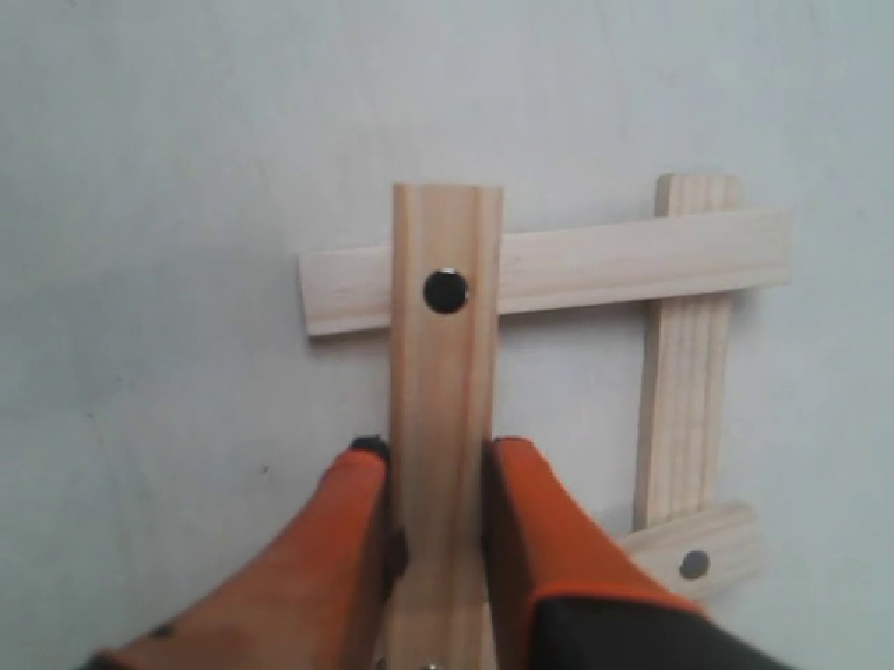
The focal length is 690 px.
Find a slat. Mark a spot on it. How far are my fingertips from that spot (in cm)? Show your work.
Where the fingertips would meet: at (441, 489), depth ~ 12.0 cm
Slat: at (444, 224), depth ~ 10.4 cm
Ahead = object depth - fingertip depth = 10.4 - 12.0 = -1.6 cm
Right of the fingertips ~ 0.1 cm
Down from the fingertips ~ -4.4 cm
Distance = sqrt(ahead**2 + right**2 + down**2) = sqrt((-1.6)**2 + 0.1**2 + (-4.4)**2) = 4.7 cm
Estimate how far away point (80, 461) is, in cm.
13.6
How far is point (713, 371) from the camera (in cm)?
16.3
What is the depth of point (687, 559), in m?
0.16
